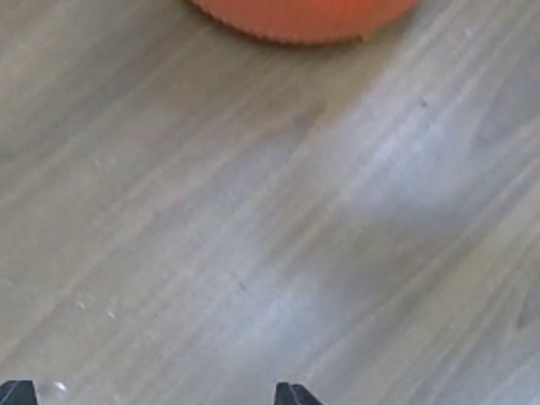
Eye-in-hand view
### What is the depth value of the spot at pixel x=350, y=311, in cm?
~34.3 cm

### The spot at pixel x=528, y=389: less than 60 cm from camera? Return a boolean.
true

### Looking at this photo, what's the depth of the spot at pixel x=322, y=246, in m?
~0.353 m

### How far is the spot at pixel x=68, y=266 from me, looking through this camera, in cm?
~33.4 cm

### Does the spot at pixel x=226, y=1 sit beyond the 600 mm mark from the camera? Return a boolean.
false

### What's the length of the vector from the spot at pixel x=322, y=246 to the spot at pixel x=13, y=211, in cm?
~13.5 cm

